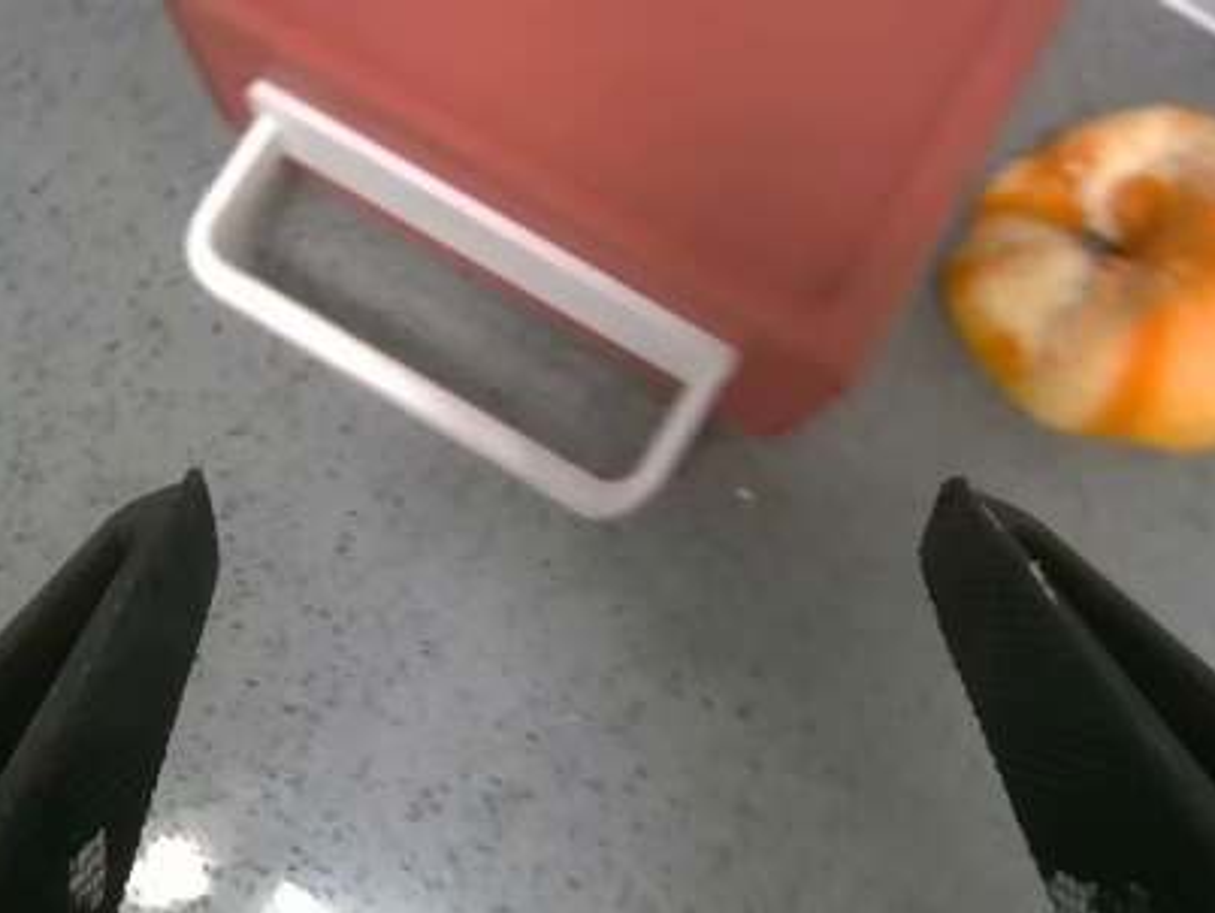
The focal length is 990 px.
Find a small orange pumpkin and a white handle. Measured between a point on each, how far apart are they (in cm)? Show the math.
Small orange pumpkin: at (1137, 282), depth ≈ 28.1 cm
White handle: at (297, 134), depth ≈ 26.9 cm
Difference in the image plane ≈ 24.3 cm
Depth difference = 28.1 − 26.9 = 1.2 cm
Total distance = √(difference in the image plane² + depth difference²) = √(24.3² + 1.2²) = 24.3 cm
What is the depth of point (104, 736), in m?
0.089
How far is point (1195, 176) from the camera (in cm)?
29.1
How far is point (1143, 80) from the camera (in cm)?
32.6
